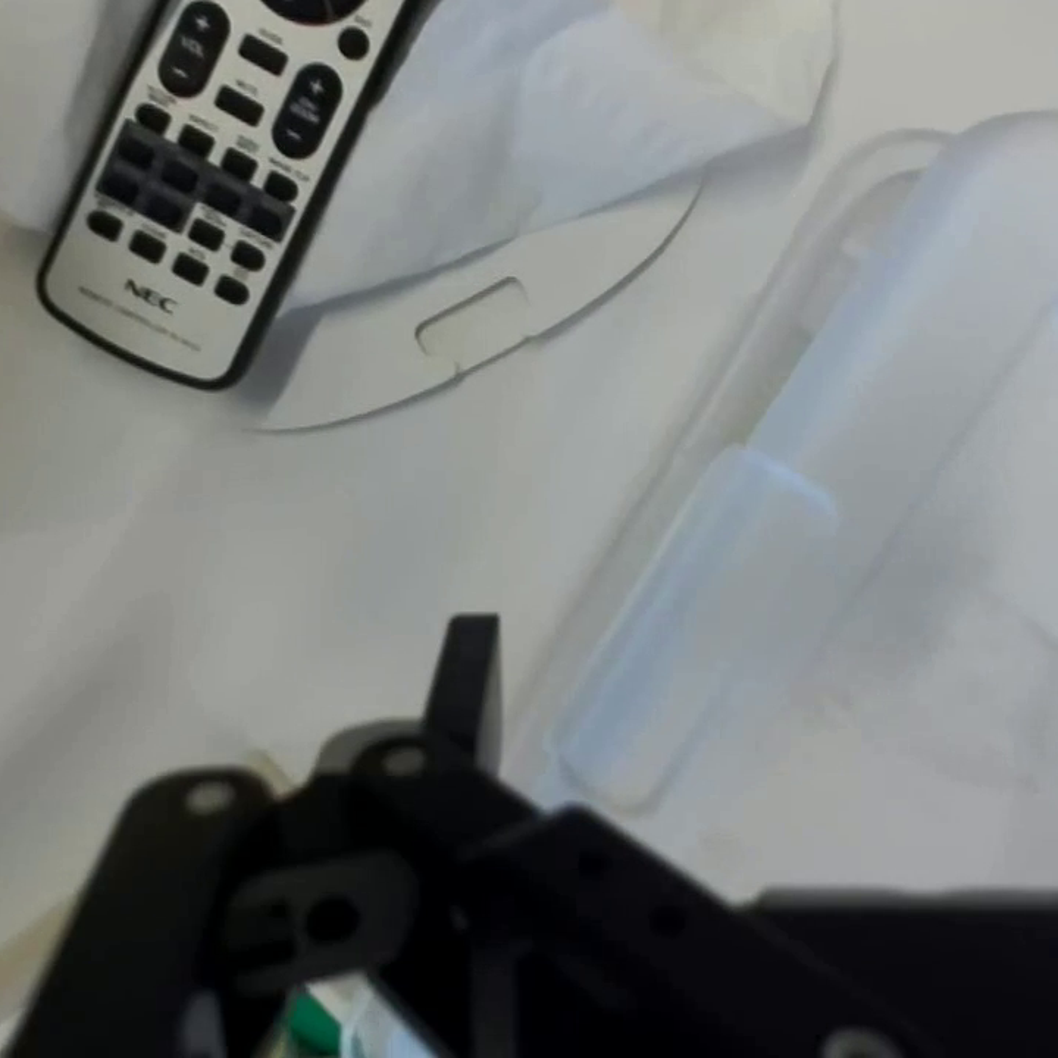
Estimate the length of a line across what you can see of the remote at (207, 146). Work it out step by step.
True size: about 5.0 cm
Opposite edges: (116, 102), (323, 203)
Size in pixels = sqrt((323 - 116)^2 + (203 - 102)^2) = 230 px
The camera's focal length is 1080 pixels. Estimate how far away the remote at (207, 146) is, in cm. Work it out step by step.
Distance = focal length * true size / size in pixels = 1080 * 5.0 / 230 = 23.5 cm
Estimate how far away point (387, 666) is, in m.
0.296
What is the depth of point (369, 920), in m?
0.115
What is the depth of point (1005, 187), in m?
0.165
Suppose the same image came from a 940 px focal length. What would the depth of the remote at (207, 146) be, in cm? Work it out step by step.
Distance = focal length * true size / size in pixels = 940 * 5.0 / 230 = 20.4 cm
